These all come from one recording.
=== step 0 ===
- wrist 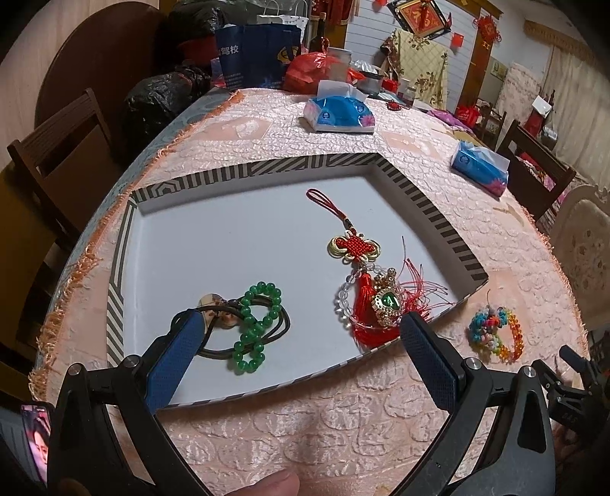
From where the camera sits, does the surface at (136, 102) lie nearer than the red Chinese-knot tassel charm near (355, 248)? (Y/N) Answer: N
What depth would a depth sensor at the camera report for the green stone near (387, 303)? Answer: about 6.9 in
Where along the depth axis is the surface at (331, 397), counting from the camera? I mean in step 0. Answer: about 5.7 in
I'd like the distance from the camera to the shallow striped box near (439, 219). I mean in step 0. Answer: about 9.1 in
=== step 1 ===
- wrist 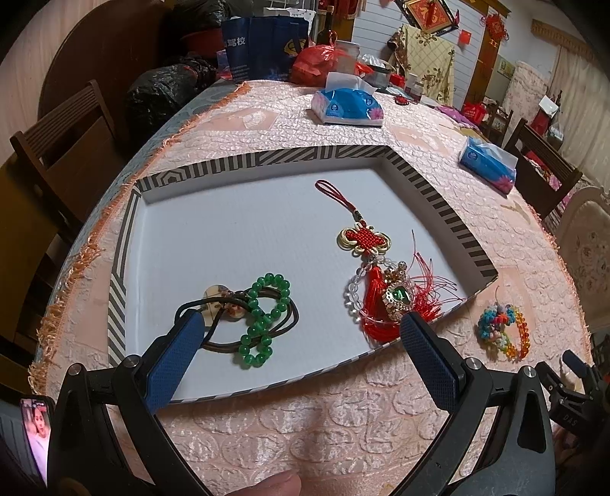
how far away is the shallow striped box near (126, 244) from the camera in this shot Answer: about 6.7 in
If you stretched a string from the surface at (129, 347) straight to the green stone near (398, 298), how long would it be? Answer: about 8.3 in
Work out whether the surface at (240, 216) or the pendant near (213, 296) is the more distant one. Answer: the surface at (240, 216)
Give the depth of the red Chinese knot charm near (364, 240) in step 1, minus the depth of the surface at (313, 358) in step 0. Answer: 2.2 in
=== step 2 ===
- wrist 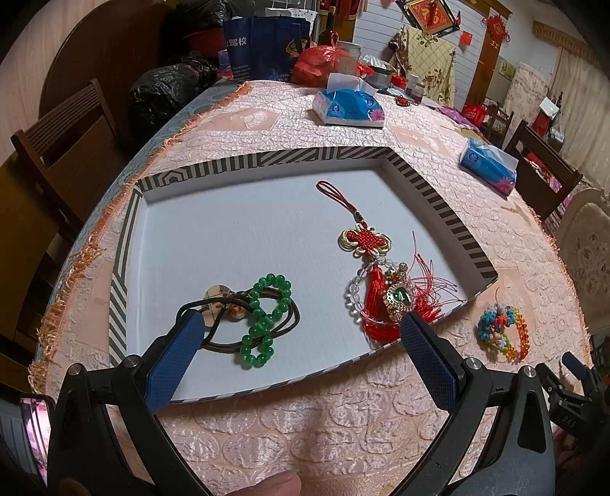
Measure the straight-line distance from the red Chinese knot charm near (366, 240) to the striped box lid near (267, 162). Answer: about 5.6 in
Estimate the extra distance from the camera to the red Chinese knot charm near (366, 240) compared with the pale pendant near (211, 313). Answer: about 2.2 in
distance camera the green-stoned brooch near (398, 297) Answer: about 6.8 in
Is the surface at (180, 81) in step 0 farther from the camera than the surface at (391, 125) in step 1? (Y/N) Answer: Y
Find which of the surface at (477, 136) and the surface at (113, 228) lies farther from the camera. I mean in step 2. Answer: the surface at (477, 136)
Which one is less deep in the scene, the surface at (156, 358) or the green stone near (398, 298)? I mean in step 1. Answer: the surface at (156, 358)
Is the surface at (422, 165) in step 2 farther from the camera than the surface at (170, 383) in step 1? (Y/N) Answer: Y
